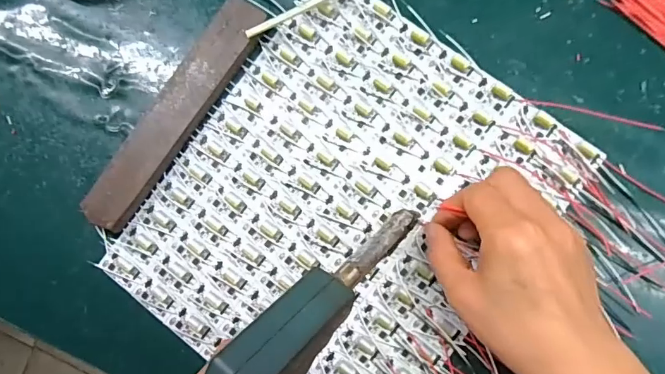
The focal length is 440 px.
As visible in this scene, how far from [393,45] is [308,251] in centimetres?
16.5

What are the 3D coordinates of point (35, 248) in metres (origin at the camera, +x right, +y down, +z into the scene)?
(-0.237, 0.049, 0.313)

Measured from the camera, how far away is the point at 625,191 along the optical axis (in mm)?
338

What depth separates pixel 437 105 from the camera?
0.338 meters

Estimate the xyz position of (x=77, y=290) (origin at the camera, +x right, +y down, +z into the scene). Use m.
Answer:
(-0.204, 0.083, 0.318)

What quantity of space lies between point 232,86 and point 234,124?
0.103 ft

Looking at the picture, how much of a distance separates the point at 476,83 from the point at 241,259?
214mm

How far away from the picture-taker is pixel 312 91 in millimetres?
336

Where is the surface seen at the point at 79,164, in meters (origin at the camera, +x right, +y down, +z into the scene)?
(-0.206, -0.019, 0.329)

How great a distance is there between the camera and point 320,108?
0.333 m

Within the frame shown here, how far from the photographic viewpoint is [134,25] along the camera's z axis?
0.339 meters

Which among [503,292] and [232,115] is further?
[232,115]

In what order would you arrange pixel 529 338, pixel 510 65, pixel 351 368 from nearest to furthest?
pixel 529 338 < pixel 351 368 < pixel 510 65

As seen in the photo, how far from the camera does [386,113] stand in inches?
13.20

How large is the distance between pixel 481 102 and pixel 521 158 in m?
0.049

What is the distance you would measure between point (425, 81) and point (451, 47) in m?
0.029

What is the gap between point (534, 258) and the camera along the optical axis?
0.246 metres

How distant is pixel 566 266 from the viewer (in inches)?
9.93

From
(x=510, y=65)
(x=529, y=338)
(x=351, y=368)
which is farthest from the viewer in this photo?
(x=510, y=65)

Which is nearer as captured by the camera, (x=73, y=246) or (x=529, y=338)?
(x=529, y=338)

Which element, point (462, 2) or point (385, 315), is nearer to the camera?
point (385, 315)

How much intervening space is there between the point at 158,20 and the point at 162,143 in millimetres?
106

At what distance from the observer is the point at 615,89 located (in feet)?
1.138
